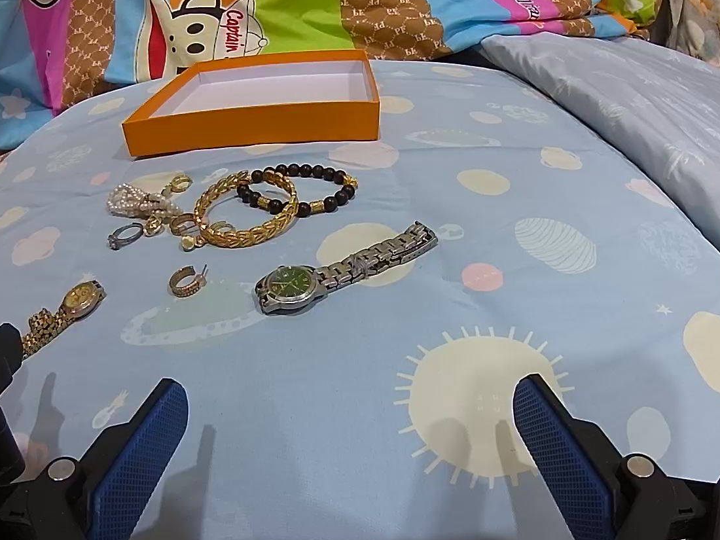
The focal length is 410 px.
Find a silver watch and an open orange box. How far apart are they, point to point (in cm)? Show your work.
Silver watch: pixel (342, 272), depth: about 18.4 cm
Open orange box: pixel (251, 125), depth: about 28.2 cm
Offset in the image plane: about 13.0 cm
Depth offset = 28.2 - 18.4 = 9.8 cm
Distance = sqrt(offset in the image plane^2 + depth offset^2) = sqrt(13.0^2 + 9.8^2) = 16.3 cm
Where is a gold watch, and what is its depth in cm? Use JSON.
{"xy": [64, 315], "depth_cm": 16.6}
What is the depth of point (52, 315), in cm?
17.1
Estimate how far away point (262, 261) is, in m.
0.20
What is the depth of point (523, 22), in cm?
54.2
